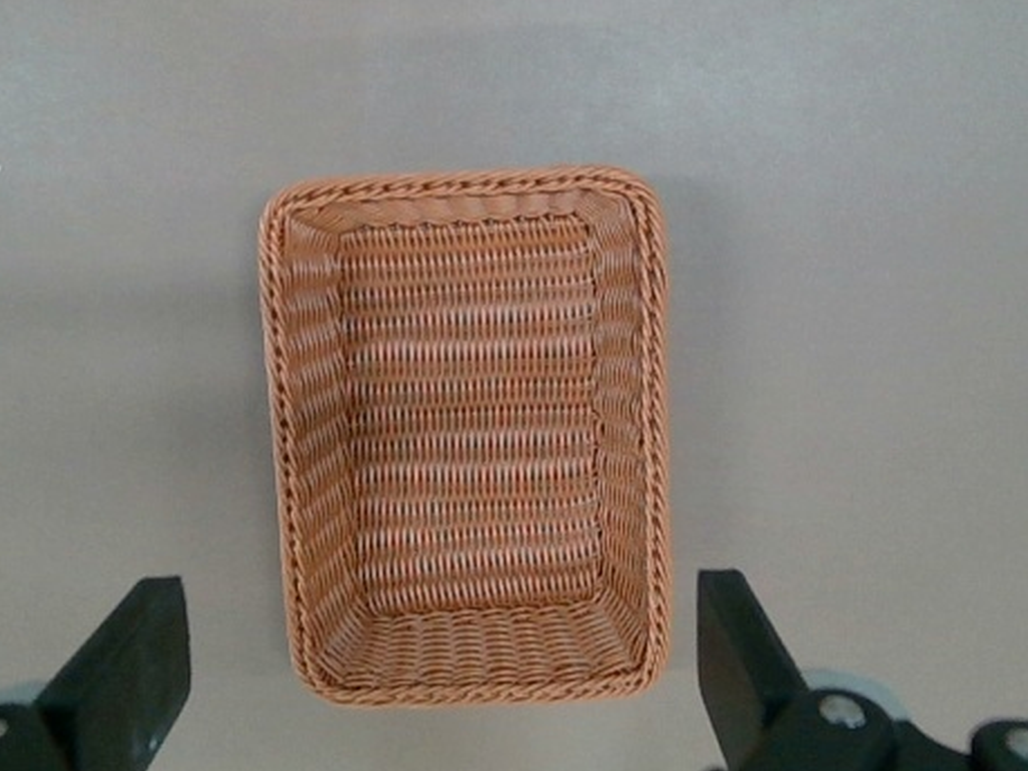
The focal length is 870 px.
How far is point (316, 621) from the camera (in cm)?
56.5
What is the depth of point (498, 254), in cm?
57.5
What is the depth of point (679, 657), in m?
0.605
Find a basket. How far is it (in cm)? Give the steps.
Location: (466, 319)
Edges: (459, 173), (483, 699)
Span in the image = √((483 − 459)² + (699 − 173)²) = 527 px
True span ≈ 33.3 cm
Distance from the camera = focal length × true span / span in the image = 870 × 33.3 / 527 = 55.0 cm
